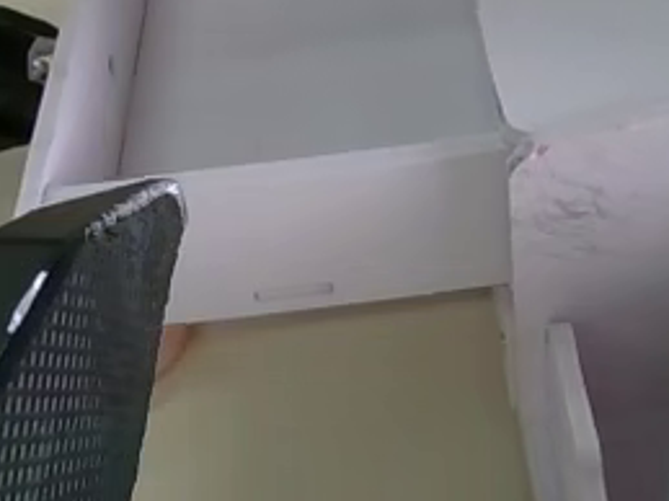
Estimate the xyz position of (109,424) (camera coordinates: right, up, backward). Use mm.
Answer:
(-18, -14, -85)

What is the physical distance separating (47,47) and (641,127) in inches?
6.31

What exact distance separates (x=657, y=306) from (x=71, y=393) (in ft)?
0.598

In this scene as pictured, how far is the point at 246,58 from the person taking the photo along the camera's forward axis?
0.968ft

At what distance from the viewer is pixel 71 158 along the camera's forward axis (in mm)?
242

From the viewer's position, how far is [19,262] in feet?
0.241

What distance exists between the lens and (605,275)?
22.3cm

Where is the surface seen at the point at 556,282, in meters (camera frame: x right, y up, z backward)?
(0.050, -0.007, -0.225)

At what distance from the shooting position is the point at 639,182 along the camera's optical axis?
0.200 m

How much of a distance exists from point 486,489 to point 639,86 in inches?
5.13

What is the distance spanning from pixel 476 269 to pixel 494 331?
81 millimetres

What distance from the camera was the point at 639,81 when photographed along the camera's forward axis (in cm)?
19.8

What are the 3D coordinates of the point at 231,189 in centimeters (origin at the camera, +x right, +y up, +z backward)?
(-2.1, 1.3, -21.3)

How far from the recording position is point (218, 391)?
315 millimetres

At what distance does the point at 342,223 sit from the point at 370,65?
0.263 ft

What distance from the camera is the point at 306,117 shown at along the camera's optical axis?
0.277 meters

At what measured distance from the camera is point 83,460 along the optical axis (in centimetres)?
7.9

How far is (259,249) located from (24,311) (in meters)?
0.157
